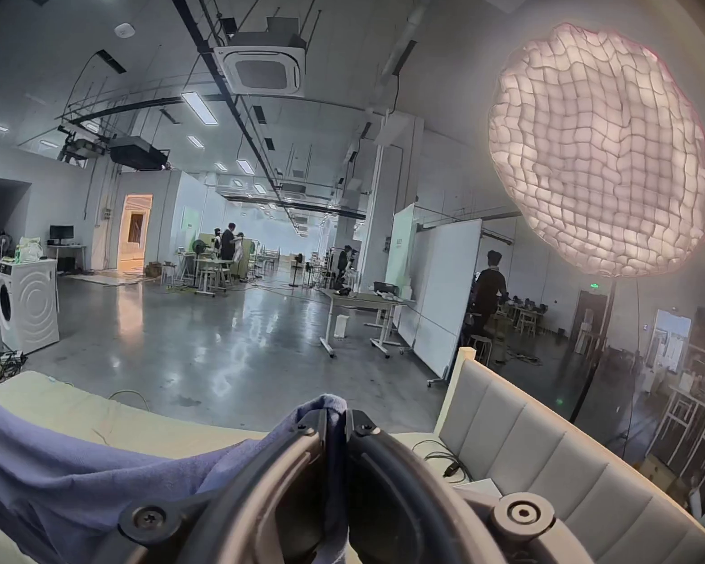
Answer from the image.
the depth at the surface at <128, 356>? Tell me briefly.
Its depth is about 173cm.

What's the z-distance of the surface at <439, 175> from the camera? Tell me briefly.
624cm, roughly.

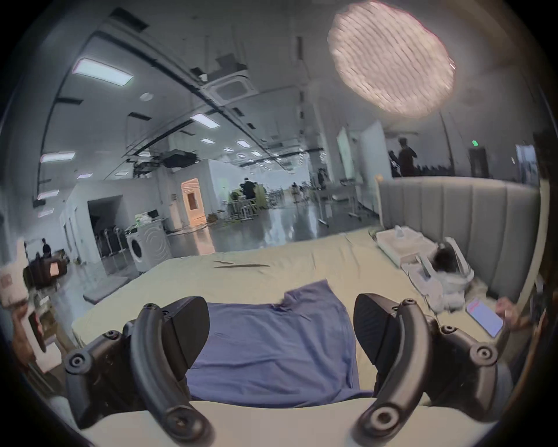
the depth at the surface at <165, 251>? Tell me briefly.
Its depth is about 252cm.

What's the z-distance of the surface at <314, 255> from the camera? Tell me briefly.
90cm, roughly.

